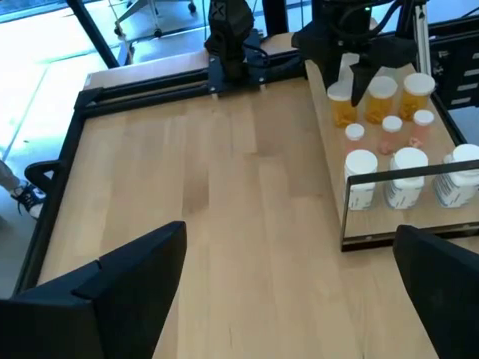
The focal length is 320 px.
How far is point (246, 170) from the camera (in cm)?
59.0
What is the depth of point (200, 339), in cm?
43.8
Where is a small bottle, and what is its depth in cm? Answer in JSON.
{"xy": [393, 123], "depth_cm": 46.3}
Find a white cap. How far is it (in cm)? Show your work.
Location: (420, 81)
Endpoints: (404, 84), (434, 84)
Size in pixels = 434 - 404 = 30 px
True size ≈ 4.3 cm
Distance = focal length * true size / size in pixels = 320 * 4.3 / 30 = 45.9 cm
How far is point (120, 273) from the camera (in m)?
0.069
